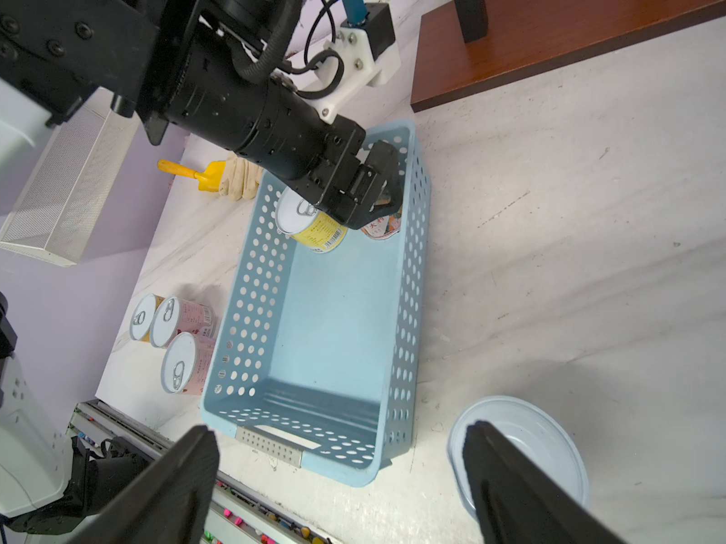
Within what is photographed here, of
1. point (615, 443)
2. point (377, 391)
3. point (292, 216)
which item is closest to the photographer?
point (615, 443)

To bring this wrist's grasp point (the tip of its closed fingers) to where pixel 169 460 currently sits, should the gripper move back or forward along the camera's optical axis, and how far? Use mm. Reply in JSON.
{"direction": "back", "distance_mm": 22}

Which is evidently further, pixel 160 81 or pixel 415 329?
pixel 415 329

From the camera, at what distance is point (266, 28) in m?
0.16

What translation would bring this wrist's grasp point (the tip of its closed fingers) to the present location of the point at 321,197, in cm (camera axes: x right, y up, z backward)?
(-2.6, 10.3, -13.8)

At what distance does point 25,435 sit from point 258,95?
0.36 meters

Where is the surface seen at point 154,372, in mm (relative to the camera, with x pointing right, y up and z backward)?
(-373, -167, -515)

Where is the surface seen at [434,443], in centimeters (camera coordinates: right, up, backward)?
(6.1, -13.9, -27.5)

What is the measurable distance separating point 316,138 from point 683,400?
29.8 centimetres

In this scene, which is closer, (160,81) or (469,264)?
(160,81)

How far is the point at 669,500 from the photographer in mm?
207

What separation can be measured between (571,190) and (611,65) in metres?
0.12

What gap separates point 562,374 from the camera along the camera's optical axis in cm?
25.0

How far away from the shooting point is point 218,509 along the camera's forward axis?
1.192ft

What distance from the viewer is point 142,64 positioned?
135 millimetres

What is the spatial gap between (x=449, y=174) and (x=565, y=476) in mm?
270

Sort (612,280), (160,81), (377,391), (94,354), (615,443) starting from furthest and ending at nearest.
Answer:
(94,354) > (377,391) > (612,280) > (615,443) > (160,81)

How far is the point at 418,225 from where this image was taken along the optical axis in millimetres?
306

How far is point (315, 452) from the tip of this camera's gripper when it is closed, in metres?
0.16

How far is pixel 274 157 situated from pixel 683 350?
1.000 ft

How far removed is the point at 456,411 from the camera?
275 millimetres

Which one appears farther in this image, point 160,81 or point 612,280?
point 612,280

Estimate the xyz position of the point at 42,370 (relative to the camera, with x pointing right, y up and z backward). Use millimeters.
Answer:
(-647, -186, -562)

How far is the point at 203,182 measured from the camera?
0.62 metres

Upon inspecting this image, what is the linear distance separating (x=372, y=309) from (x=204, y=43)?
0.853 feet

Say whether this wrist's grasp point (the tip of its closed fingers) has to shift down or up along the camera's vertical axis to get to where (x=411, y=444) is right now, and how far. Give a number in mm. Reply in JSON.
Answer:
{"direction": "down", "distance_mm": 95}

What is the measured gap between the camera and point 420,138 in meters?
0.39
